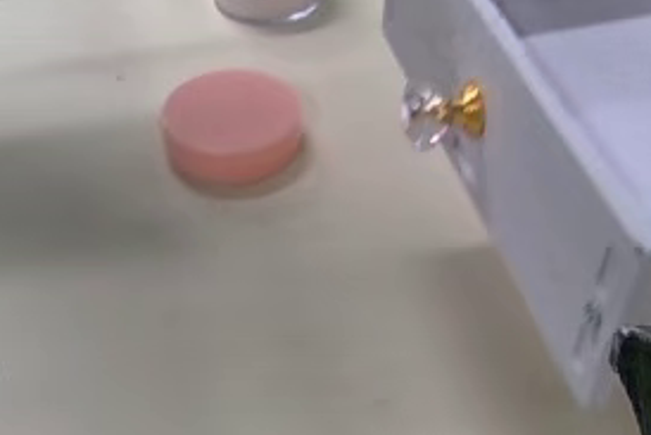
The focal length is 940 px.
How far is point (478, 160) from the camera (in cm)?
22.7
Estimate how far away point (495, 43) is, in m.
0.208
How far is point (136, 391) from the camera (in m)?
0.284
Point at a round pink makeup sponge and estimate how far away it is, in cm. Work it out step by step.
Position in the image: (234, 124)
Edges: (162, 127), (302, 127)
Size in pixels = 302 - 162 = 140 px
Real size ~ 5.3 cm
Distance = focal length * real size / size in pixels = 940 * 5.3 / 140 = 35.6 cm
